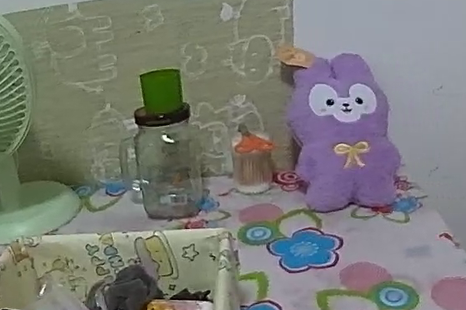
Which way sideways should the purple plush rabbit move so that it sits halfway across the photo horizontally?
left
In terms of width, is the purple plush rabbit larger than 200 mm?
no
